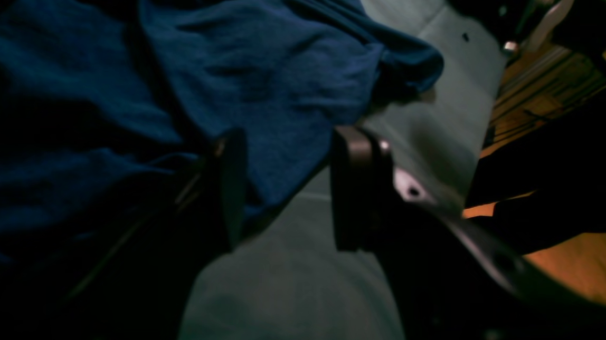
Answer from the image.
1. Between point column 573, row 62 and the t-shirt at pixel column 251, row 78, which is nearer the lens?
t-shirt at pixel column 251, row 78
2. depth of point column 446, row 220
In inches, please. Leave out the unit.
2.7
3. Pick the nearer of point column 179, row 138 and point column 330, row 101.
point column 179, row 138
4. Does the gap between the lens and point column 309, row 202 exceed 4.3 inches? (Y/N)
Y
5. At what distance from the camera does point column 309, row 15 appear in inches? Leave out the unit.
11.3
